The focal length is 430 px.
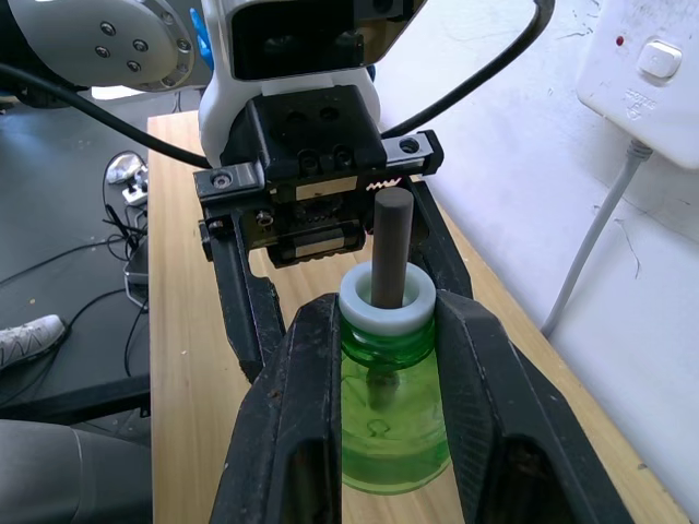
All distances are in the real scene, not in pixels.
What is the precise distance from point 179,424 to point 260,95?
22.5cm

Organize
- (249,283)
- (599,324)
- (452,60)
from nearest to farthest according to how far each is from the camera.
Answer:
(249,283) → (599,324) → (452,60)

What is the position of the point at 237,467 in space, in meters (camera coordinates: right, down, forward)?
(-0.015, 0.028, 0.058)

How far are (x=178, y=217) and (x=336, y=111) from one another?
321mm

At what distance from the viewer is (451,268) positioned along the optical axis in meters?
0.137

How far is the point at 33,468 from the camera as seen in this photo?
0.322 m

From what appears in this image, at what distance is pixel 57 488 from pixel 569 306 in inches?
16.49

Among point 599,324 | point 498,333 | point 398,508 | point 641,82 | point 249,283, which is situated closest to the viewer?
point 498,333

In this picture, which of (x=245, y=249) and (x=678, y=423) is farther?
(x=678, y=423)

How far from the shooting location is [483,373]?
0.220 ft

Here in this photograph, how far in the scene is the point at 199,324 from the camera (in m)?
0.328

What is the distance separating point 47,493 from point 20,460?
34mm

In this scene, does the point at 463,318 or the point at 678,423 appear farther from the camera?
the point at 678,423

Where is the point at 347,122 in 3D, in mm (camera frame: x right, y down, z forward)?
(-1, -44, 136)

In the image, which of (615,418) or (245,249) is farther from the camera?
(615,418)

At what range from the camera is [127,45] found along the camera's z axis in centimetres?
18.7

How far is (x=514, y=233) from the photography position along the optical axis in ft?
1.205

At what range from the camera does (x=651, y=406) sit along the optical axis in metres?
0.268

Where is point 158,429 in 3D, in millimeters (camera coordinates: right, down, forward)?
(-122, 108, 271)

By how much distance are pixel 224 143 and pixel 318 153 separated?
43 mm

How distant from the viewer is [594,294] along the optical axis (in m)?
0.293

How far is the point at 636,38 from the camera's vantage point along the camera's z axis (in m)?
0.197

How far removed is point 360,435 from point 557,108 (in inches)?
10.81
